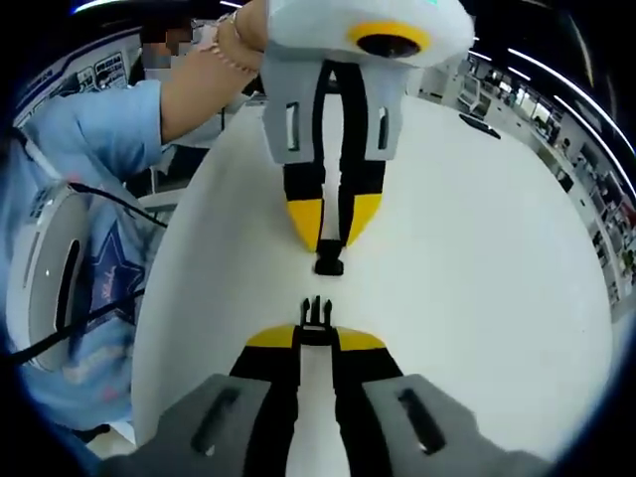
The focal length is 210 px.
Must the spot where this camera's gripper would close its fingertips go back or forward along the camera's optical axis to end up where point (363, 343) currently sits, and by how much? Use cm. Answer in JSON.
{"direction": "back", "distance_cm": 4.0}

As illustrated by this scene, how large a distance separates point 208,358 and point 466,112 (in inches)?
137.69

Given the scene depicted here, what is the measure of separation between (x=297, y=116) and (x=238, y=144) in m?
0.196

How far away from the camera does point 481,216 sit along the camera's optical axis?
20.0cm

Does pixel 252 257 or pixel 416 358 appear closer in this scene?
pixel 416 358

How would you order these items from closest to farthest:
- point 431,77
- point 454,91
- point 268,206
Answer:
point 268,206 → point 454,91 → point 431,77

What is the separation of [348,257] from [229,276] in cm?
9.4

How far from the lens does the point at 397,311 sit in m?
0.138

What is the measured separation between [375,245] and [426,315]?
7.1cm

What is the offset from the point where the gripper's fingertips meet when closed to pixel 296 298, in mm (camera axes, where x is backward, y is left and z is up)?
(-14, 26, 12)

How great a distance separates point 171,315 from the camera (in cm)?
12.4

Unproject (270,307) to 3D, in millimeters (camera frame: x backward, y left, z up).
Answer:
(-137, 33, -49)

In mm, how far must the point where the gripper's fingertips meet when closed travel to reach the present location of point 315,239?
57

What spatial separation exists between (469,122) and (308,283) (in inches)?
24.52

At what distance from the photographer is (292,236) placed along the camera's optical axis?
172 mm

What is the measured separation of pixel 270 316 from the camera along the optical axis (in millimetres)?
133

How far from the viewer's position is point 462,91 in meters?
1.955

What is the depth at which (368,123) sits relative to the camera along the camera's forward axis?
10.6 centimetres

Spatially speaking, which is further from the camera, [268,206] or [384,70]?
[268,206]

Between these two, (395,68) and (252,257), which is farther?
(252,257)

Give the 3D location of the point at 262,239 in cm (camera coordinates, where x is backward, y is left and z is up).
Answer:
(-16.8, 4.6, -0.3)

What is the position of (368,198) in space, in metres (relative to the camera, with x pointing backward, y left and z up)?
(-0.134, -0.033, 0.025)

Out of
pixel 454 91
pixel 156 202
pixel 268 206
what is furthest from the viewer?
pixel 454 91

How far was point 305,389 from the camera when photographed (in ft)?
0.346

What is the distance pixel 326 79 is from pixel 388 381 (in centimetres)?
14.2

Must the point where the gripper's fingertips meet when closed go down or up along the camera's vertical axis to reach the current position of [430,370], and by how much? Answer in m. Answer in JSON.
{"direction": "down", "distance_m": 0.040}

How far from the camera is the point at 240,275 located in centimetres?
14.9
